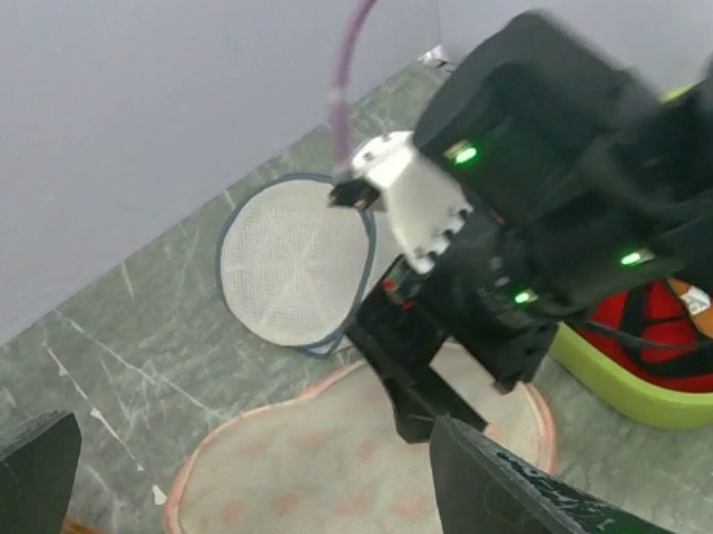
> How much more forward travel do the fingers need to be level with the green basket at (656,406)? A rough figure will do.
17 centimeters forward.
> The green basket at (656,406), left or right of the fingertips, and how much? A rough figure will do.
Close to 26 centimeters to the right.
